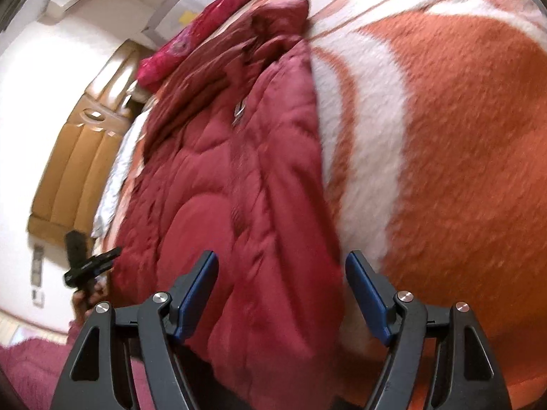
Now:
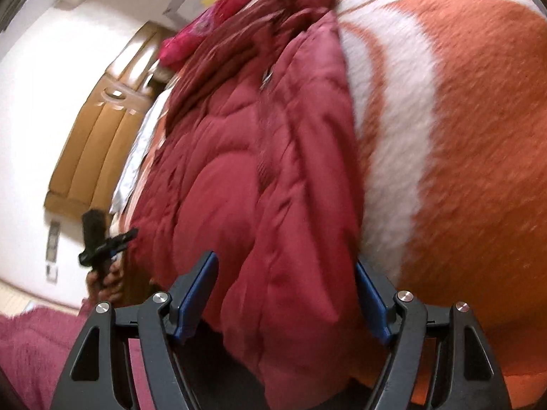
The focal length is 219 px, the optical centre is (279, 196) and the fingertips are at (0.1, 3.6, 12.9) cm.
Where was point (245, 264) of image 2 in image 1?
[227, 308]
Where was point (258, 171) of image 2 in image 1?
[232, 215]
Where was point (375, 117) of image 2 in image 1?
[345, 158]
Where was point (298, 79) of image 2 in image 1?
[267, 120]
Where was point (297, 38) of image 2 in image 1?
[268, 69]
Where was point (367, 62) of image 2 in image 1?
[338, 96]
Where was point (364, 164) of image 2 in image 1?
[334, 207]
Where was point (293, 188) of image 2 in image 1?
[264, 241]
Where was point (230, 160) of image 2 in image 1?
[205, 201]
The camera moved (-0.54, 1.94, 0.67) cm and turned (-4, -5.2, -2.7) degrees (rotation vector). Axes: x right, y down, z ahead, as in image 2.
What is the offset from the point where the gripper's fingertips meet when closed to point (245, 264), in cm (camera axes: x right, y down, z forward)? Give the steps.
In image 1: (227, 308)
Lens distortion: too large to triangulate
Depth ≈ 12.2 cm
Right of the camera ≈ -2.0 cm
Down from the camera ≈ 4.0 cm
Offset = (right, down, depth) − fingertips = (-2.0, 4.0, 12.2) − (0.1, 3.6, 12.9) = (-2.1, 0.4, -0.7) cm
Between the fingers? maybe
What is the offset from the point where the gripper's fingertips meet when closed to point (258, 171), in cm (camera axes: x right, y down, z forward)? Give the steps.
In image 1: (232, 215)
Lens distortion: small
With the camera's turn undone = (232, 215) rotated by (4, 5.2, 2.7) degrees = (252, 198)
Shift in y = 198 − 171 = 27 px
Pixels from centre = 198 − 196 = 2 px
Depth = (focal length × move down − pixels from centre × move ahead) / shift = (219 × 1.94 − 2 × 0.67) / 27 = (424.86 − 1.34) / 27 = 423.52 / 27 = 15.7 cm
Right of the camera = (x − centre x) × depth / focal length = (258 − 279) × 15.7 / 219 = -1.5 cm
Down from the camera = (y − centre y) × depth / focal length = (171 − 196) × 15.7 / 219 = -1.8 cm
Offset = (right, down, depth) − fingertips = (-1.5, -1.8, 15.7) − (0.1, 3.6, 12.9) = (-1.6, -5.4, 2.8) cm
Between the fingers? no
